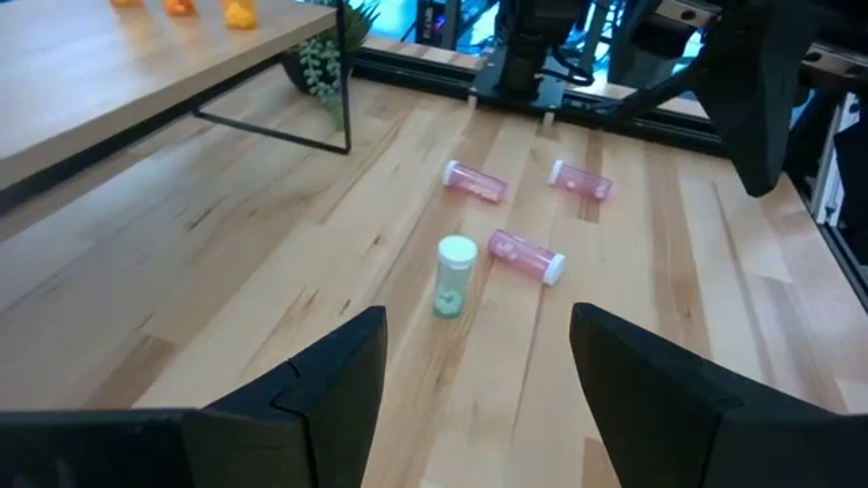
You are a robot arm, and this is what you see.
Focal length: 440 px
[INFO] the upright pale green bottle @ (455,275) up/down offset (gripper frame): Down: 6.4 cm.
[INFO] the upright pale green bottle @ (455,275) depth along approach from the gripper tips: 17.8 cm.
